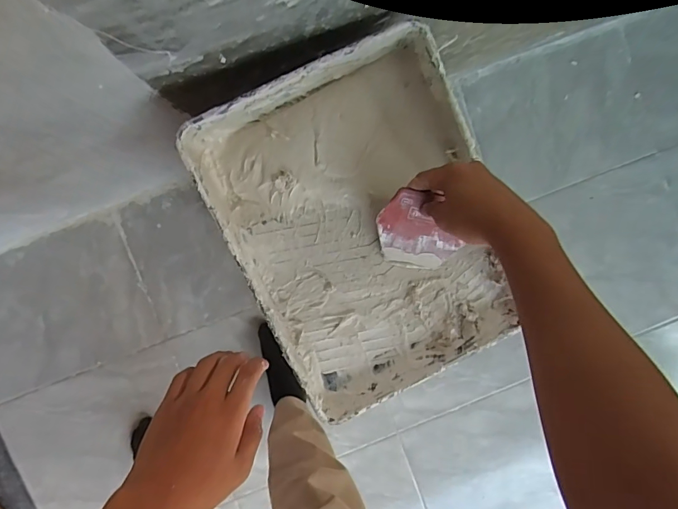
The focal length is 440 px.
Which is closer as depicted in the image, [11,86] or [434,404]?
[11,86]

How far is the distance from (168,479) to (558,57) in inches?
41.27

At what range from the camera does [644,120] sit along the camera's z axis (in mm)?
984

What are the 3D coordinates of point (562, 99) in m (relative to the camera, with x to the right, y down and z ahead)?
(0.489, -0.339, 0.959)

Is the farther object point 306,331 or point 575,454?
point 306,331

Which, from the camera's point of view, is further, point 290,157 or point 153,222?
point 153,222

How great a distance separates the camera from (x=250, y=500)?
3.283ft

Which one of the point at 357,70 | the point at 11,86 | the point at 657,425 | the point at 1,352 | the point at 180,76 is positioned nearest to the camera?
the point at 657,425

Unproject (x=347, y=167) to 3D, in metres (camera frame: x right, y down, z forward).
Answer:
(0.010, -0.097, 0.489)

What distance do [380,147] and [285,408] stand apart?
0.601 m

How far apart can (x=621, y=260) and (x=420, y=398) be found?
0.562 m

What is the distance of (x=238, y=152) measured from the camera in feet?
1.596

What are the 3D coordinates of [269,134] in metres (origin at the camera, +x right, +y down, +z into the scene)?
(-0.077, -0.132, 0.484)

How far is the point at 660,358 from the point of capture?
1.086m

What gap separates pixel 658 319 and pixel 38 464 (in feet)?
4.772

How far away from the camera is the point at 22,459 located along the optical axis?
966 millimetres

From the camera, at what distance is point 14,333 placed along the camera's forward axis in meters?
0.902

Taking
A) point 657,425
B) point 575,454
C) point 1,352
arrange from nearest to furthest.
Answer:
1. point 657,425
2. point 575,454
3. point 1,352

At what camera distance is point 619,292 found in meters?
1.033

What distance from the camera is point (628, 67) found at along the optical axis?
0.938 meters

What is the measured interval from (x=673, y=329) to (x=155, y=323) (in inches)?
47.57

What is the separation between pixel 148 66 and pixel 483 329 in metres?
0.434

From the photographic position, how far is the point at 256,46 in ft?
1.357
